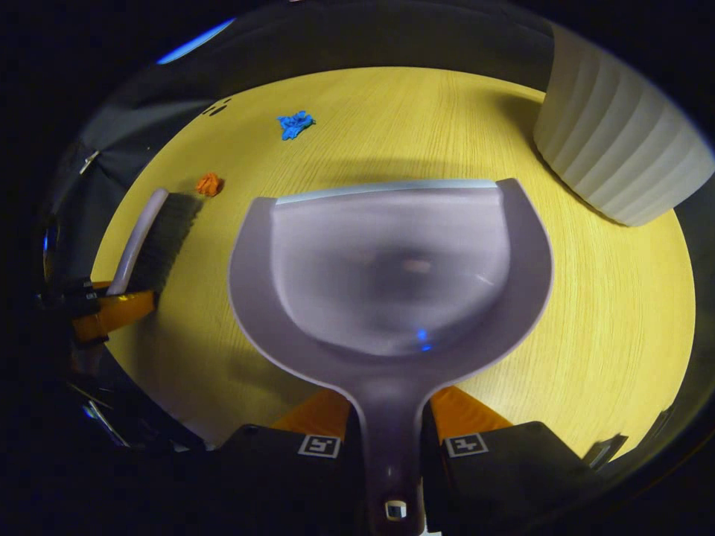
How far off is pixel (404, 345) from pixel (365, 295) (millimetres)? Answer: 46 millimetres
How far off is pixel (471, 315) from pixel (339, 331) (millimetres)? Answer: 89 millimetres
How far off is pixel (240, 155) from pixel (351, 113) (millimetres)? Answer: 155 millimetres
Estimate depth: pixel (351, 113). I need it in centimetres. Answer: 24.6 centimetres
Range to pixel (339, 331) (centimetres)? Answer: 15.7 centimetres
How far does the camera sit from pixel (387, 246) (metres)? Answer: 0.168 metres
